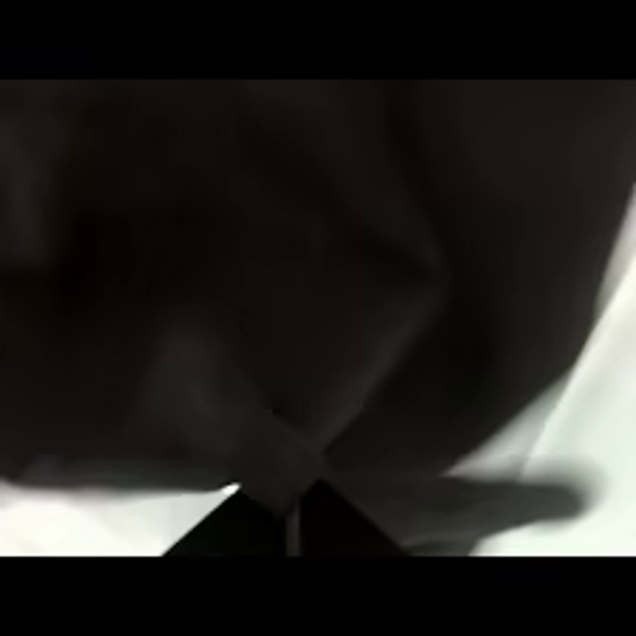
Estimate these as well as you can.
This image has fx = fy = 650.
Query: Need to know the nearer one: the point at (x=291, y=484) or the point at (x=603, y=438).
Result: the point at (x=291, y=484)
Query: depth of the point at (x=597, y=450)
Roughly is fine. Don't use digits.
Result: twenty-six centimetres
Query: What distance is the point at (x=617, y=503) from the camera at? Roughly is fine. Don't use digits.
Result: twenty-six centimetres
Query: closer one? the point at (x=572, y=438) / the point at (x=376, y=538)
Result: the point at (x=376, y=538)
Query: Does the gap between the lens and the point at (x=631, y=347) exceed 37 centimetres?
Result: no
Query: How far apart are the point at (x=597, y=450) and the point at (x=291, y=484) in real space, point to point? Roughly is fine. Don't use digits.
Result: fourteen centimetres
